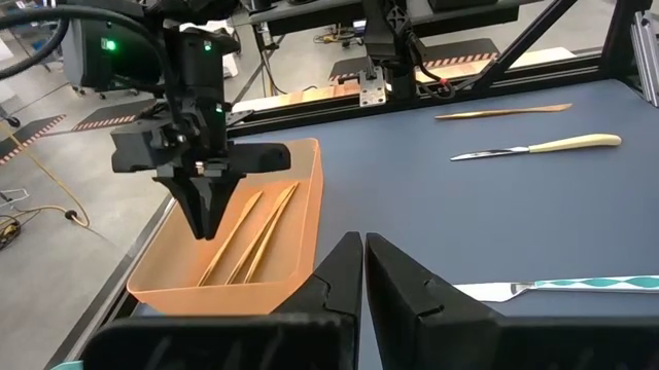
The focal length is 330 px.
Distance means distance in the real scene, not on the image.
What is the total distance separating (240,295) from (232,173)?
0.120 m

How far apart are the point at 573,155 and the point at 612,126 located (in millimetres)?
92

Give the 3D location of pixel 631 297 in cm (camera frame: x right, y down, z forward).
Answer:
(26.1, 9.6, 28.8)

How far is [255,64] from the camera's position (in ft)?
12.009

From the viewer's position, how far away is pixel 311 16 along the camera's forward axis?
909 mm

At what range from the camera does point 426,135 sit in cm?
55.1

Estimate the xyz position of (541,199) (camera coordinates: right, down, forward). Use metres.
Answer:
(0.250, 0.014, 0.396)

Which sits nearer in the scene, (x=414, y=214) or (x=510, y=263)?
(x=510, y=263)

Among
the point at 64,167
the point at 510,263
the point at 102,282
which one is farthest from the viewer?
the point at 64,167

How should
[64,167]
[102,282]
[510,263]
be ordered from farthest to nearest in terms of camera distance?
[64,167], [102,282], [510,263]

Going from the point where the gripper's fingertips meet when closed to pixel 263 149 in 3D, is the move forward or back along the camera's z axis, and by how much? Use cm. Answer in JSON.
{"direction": "forward", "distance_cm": 20.0}

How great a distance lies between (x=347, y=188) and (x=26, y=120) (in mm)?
5120

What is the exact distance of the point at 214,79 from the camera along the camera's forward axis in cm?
32.9

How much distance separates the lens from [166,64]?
0.295 meters

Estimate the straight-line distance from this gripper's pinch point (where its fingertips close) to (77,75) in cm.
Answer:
28.0

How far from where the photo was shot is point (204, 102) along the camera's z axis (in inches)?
12.44

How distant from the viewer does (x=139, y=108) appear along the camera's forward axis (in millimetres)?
3516

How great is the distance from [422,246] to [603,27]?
335.8 centimetres

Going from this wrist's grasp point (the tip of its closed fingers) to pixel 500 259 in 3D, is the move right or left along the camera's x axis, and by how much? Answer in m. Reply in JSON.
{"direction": "right", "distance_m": 0.164}

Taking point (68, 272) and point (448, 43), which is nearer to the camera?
point (68, 272)

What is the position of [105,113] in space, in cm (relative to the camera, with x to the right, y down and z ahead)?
(-248.8, -81.9, 362.1)

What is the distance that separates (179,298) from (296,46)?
392.8 centimetres

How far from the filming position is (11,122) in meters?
3.857

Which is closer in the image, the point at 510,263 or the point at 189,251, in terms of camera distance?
the point at 510,263

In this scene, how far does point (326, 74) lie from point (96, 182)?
6.826 ft

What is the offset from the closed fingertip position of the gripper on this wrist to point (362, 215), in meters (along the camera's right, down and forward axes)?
(0.030, 0.017, 0.329)

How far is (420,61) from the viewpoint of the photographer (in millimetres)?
593
